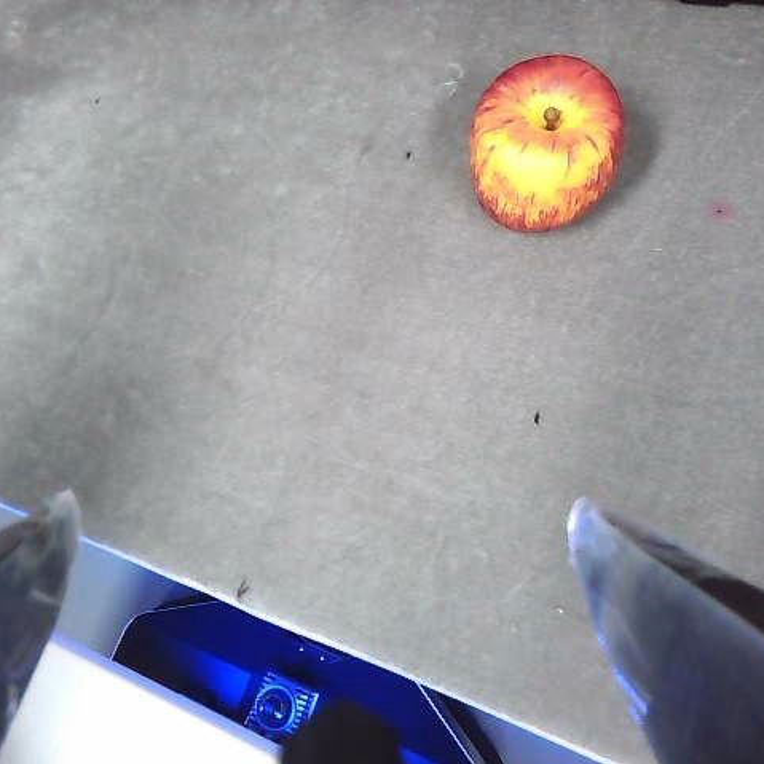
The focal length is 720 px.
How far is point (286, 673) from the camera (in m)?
0.91
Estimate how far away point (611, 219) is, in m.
0.36
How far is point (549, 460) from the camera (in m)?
0.33
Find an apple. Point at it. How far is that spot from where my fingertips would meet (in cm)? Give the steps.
Where the fingertips would meet: at (329, 519), depth ≈ 13.4 cm
Apple: at (547, 139), depth ≈ 30.9 cm
Forward = object depth - fingertip depth = 30.9 - 13.4 = 17.5 cm
Right of the fingertips ≈ 9.3 cm
Down from the fingertips ≈ -12.9 cm
Total distance = √(forward² + right² + down²) = √(17.5² + 9.3² + (-12.9)²) = 23.6 cm
